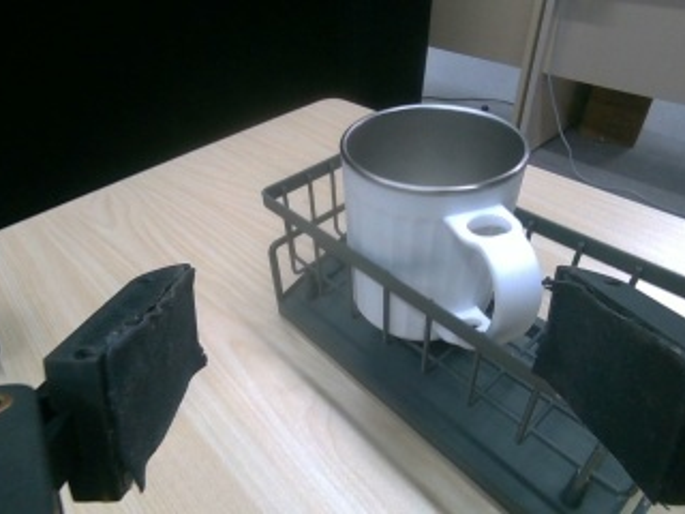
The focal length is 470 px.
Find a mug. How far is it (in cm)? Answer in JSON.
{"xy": [420, 225], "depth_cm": 19.8}
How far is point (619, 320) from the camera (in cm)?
7.7
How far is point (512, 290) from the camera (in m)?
0.17
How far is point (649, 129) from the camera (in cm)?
190.9
